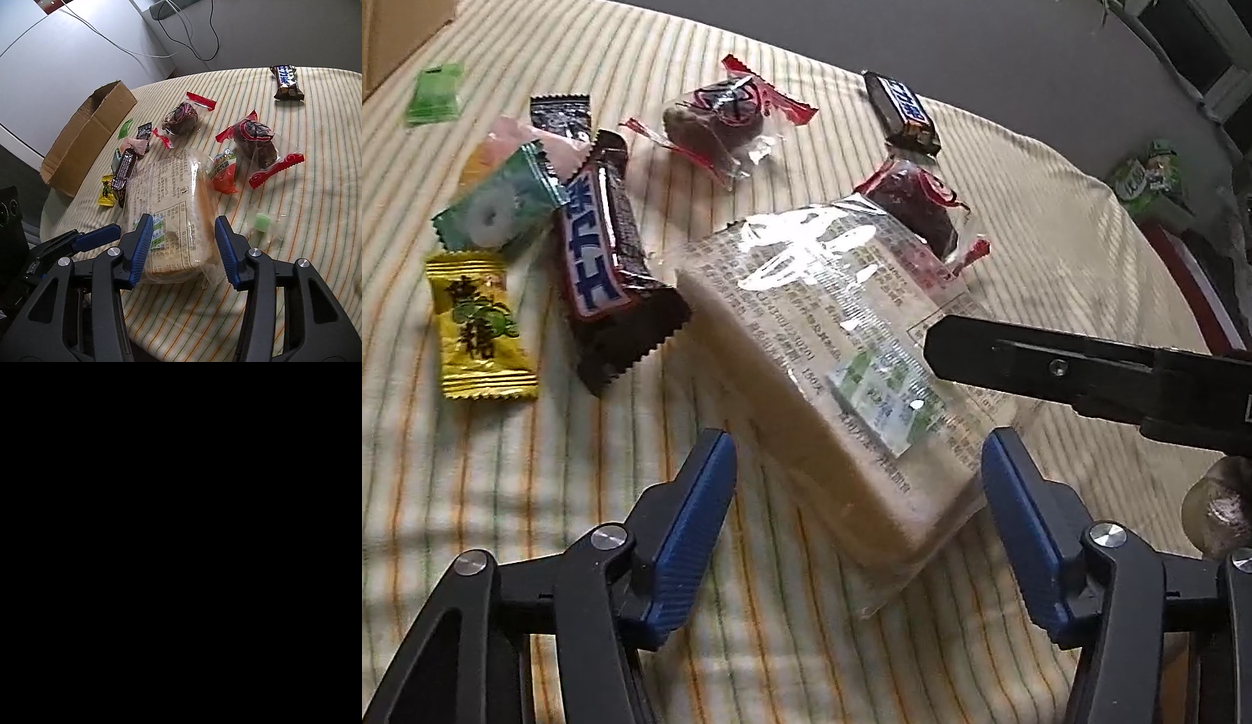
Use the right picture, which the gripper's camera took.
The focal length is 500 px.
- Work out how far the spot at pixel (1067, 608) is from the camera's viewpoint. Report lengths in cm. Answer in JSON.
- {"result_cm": 6.5}
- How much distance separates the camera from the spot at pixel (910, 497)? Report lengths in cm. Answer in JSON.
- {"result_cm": 12.2}
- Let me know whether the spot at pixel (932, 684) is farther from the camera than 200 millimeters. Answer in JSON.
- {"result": false}
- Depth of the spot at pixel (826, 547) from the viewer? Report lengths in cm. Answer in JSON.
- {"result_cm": 14.0}
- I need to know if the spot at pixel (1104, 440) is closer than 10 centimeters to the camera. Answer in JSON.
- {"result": false}
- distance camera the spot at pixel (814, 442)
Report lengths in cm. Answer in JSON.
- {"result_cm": 12.9}
